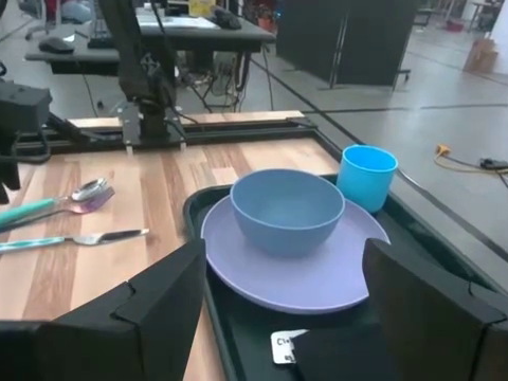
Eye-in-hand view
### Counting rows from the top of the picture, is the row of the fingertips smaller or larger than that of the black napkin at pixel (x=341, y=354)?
The row number is smaller for the fingertips.

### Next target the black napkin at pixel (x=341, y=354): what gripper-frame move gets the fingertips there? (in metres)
About 0.079 metres right, 0.219 metres down and 0.170 metres forward.

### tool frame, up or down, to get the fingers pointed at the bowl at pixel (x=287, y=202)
In the gripper's frame, pointing straight at the bowl at pixel (x=287, y=202) requires the gripper to move down.

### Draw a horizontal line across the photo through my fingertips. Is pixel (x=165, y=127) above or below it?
In the photo, pixel (x=165, y=127) is above the fingertips.

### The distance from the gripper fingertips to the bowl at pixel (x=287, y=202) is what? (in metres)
About 0.407 metres.

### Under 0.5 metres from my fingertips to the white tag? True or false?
true

